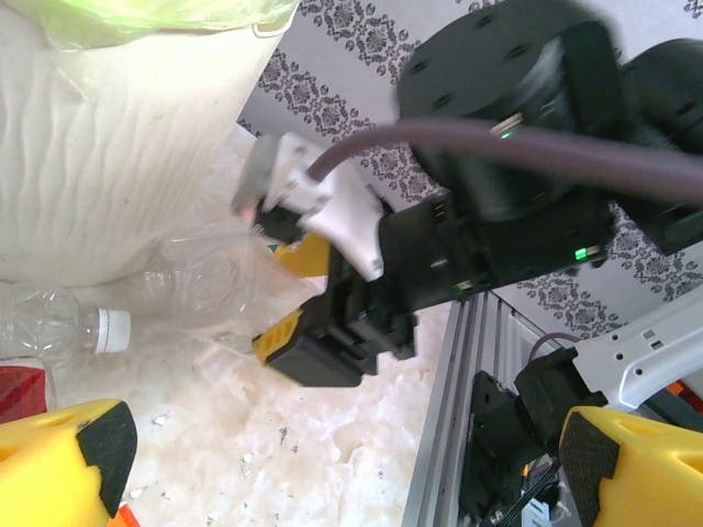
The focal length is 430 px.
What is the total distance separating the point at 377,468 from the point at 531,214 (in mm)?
295

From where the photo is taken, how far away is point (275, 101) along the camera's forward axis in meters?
0.717

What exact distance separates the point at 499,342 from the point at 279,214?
0.549m

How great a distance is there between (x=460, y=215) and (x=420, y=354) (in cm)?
35.9

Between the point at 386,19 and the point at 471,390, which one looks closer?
the point at 471,390

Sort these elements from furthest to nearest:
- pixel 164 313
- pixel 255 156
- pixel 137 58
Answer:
1. pixel 164 313
2. pixel 137 58
3. pixel 255 156

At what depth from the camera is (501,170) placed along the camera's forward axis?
0.153 meters

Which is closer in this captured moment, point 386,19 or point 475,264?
point 475,264

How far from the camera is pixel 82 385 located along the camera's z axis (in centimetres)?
30.7

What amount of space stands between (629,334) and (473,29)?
337mm

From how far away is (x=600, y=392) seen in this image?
1.246 ft

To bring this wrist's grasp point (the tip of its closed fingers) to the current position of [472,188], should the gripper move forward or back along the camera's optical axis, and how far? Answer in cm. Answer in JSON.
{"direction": "forward", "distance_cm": 6.9}

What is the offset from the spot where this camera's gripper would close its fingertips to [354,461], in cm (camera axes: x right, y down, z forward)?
(0.8, 14.0, 29.1)

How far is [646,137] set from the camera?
0.541 feet

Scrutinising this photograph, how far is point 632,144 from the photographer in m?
0.157

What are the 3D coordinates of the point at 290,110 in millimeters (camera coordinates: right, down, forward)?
(-89, -260, 715)

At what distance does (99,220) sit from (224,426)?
18.4 centimetres

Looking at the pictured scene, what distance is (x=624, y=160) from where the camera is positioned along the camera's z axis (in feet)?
0.341

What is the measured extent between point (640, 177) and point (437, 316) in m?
0.521

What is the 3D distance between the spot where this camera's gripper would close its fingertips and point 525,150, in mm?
85

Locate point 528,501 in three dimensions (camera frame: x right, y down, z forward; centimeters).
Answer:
(19.7, 25.0, 45.6)

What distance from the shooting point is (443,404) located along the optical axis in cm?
49.7

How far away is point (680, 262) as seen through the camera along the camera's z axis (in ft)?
2.051

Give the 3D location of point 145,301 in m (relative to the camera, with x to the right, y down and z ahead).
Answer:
(-0.175, 0.030, 0.380)

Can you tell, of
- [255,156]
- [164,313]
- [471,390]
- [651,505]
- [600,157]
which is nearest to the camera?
[651,505]

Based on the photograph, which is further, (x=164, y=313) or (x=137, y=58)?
(x=164, y=313)

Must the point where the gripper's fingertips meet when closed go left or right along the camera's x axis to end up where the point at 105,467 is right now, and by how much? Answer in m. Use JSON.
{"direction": "left", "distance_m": 0.047}
